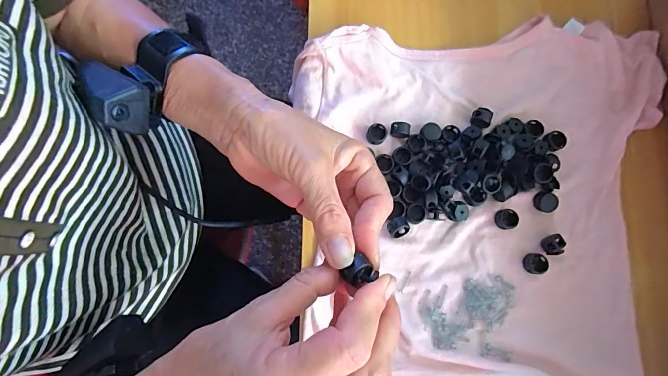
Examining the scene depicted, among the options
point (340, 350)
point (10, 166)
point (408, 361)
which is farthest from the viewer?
point (408, 361)

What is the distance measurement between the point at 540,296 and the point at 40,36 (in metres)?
0.391

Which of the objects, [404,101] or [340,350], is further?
[404,101]

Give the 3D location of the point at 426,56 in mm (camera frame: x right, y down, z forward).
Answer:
(86, -122, 339)

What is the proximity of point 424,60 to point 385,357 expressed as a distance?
26.5 centimetres

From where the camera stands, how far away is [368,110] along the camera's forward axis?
33.0 centimetres

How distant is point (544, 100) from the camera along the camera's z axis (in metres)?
0.330

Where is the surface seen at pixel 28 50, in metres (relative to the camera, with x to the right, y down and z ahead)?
(-0.166, -0.075, 0.197)

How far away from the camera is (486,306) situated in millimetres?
295

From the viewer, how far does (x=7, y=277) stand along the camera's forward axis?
207mm

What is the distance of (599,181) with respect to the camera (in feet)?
1.039

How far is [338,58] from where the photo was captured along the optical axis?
329 millimetres

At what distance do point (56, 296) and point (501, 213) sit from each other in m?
0.337

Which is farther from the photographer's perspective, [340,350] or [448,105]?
[448,105]

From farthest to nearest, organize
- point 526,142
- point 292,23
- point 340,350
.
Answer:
point 292,23 > point 526,142 > point 340,350

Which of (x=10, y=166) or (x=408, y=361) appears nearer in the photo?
(x=10, y=166)

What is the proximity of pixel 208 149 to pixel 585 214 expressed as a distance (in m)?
0.476

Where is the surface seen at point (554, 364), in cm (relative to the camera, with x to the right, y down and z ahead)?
(17.6, 14.0, 29.0)

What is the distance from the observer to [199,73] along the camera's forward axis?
0.818 ft

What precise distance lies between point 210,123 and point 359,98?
13.9cm

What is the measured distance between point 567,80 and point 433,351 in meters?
0.269

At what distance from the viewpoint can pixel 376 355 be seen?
6.75 inches

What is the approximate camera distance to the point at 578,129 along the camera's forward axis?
0.325m
